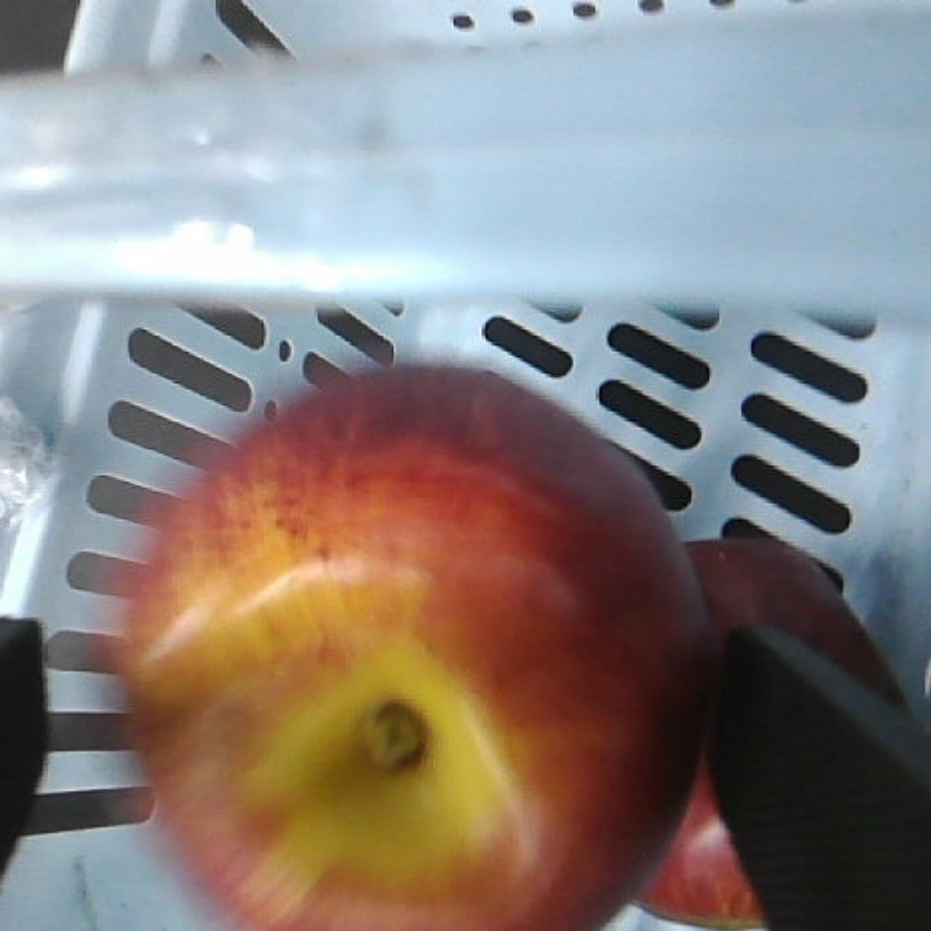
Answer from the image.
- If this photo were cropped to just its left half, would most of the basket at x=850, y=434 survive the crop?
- No
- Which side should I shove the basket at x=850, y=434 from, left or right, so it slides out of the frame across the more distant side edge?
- Right
